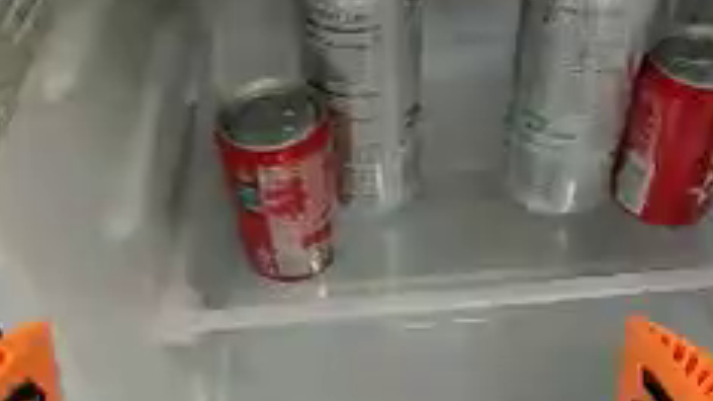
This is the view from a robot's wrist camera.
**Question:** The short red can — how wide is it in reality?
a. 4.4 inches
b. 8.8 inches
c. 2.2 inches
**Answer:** c.

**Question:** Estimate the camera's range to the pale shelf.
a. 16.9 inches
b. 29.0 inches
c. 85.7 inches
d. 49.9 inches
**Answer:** a.

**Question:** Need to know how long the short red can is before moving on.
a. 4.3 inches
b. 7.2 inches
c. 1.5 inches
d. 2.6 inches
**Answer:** a.

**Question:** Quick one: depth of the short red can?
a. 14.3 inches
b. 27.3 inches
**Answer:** a.

